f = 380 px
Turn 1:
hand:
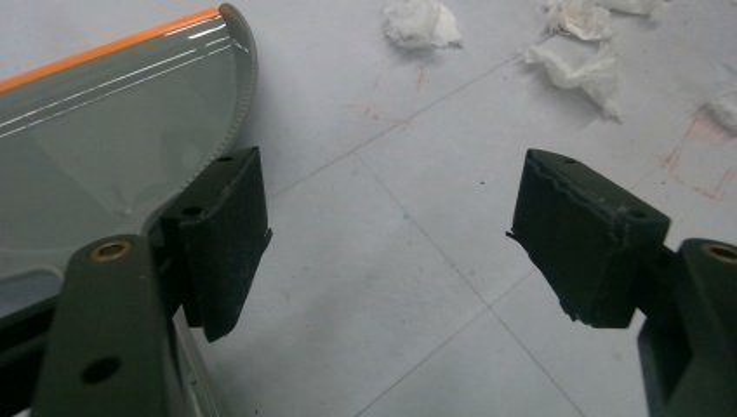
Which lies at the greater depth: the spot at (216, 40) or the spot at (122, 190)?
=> That's the spot at (216, 40).
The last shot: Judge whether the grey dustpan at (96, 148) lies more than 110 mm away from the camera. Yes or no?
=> yes
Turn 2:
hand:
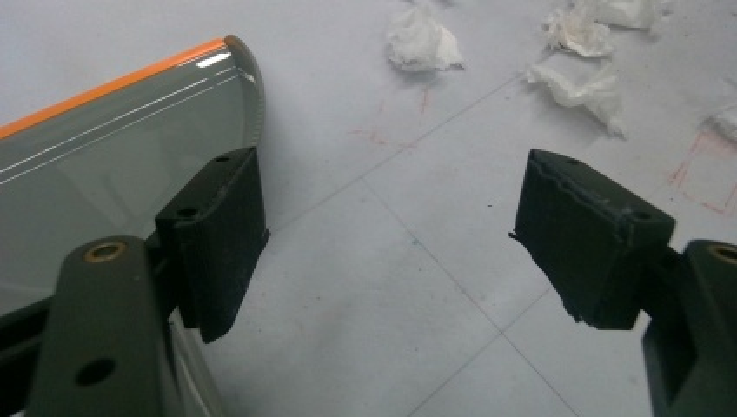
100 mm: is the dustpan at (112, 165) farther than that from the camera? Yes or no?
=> yes
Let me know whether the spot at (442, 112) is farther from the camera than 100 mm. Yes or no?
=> yes
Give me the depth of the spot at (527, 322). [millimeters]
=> Somewhere near 149 mm.
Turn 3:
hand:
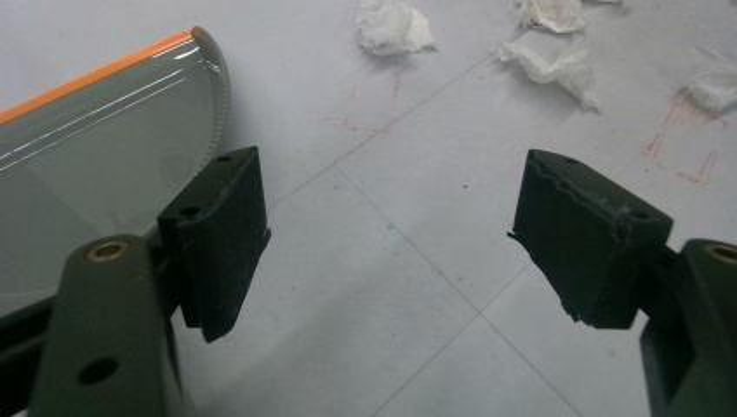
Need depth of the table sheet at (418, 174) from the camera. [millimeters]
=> The table sheet at (418, 174) sits about 177 mm away.
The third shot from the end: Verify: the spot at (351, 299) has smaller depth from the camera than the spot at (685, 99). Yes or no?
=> yes
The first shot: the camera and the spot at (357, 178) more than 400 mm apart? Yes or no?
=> no
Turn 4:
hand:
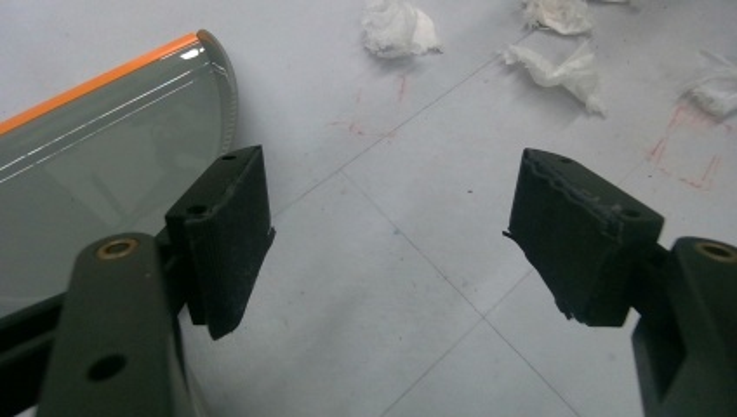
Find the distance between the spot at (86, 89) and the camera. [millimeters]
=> 209 mm, roughly.
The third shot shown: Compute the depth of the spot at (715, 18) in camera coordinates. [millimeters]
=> It's roughly 216 mm from the lens.
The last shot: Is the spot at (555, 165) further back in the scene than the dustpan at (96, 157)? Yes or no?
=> no
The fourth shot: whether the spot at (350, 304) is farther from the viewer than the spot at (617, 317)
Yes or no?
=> yes
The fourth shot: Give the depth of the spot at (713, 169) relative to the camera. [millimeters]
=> That's 173 mm.
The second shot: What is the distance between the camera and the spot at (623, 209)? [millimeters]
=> Approximately 75 mm.
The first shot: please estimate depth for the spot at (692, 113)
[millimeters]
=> Somewhere near 192 mm.
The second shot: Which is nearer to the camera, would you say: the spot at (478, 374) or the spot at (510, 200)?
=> The spot at (478, 374) is closer.
